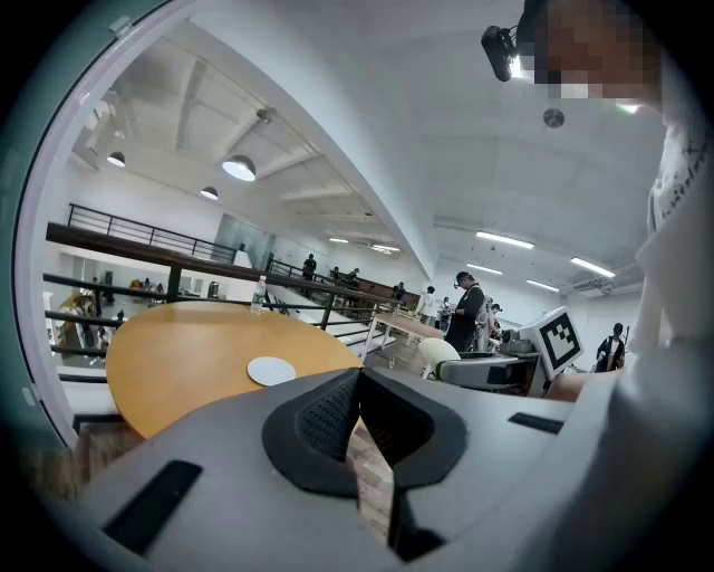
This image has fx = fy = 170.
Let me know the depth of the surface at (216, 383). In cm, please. 33.3 cm
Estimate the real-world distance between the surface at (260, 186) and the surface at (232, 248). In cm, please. 247.5 cm
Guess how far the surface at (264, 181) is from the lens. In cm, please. 491.6 cm
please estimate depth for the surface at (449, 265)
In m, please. 6.053 m
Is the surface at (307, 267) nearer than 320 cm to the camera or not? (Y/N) N
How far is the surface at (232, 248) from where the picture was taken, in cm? 515.8 cm
